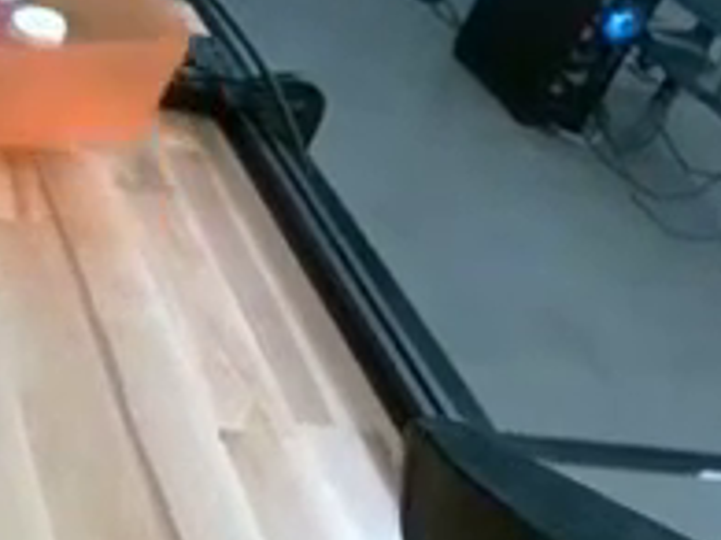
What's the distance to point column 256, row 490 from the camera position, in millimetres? ~487mm.
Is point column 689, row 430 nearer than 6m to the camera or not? Yes.
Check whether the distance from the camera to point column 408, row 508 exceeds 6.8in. No.
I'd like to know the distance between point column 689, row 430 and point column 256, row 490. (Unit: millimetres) ~2196mm.
